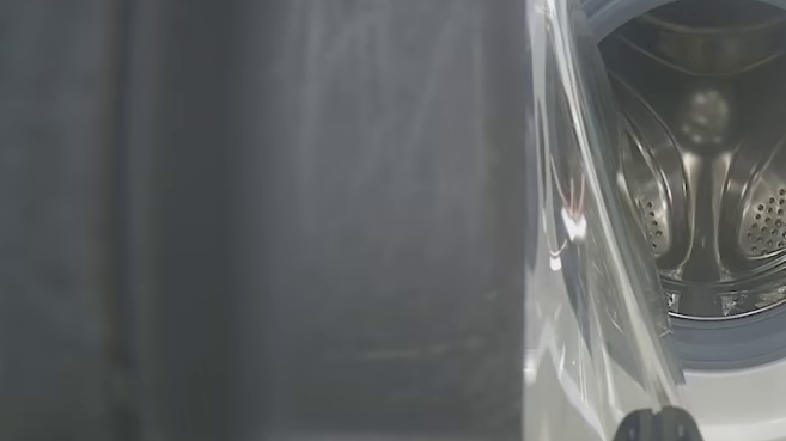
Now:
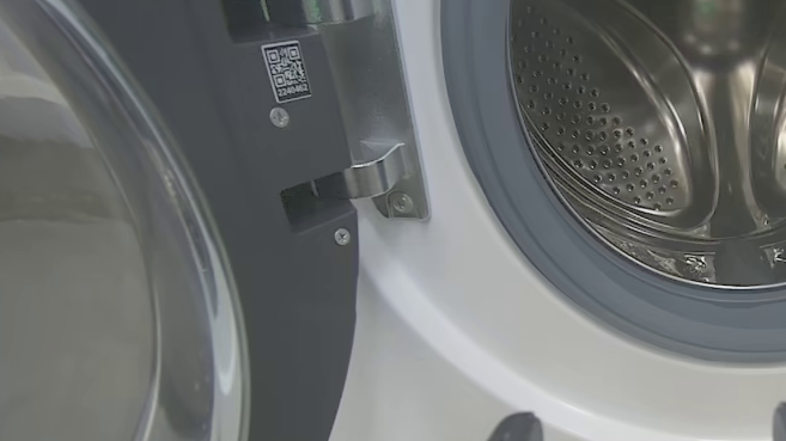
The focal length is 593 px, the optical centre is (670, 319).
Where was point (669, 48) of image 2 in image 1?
[666, 133]
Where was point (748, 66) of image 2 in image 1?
[727, 155]
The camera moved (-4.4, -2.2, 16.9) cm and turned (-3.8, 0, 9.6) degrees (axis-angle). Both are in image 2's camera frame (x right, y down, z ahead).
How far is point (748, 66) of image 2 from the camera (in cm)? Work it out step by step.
Match in image 1: (727, 155)
Lens distortion: small
With the camera's turn undone = (727, 155) rotated by (3.8, 0, -9.6) degrees = (696, 105)
Disparity in x = 696 − 748 = -52 px
Pixels from centre = 696 − 670 = 26 px
Depth = (focal length × move right − pixels from centre × move ahead) / disparity = (593 × (-4.4) − 26 × 16.9) / (-52) = (-2609.2 − 439.4) / (-52) = -3048.6 / (-52) = 58.6 cm
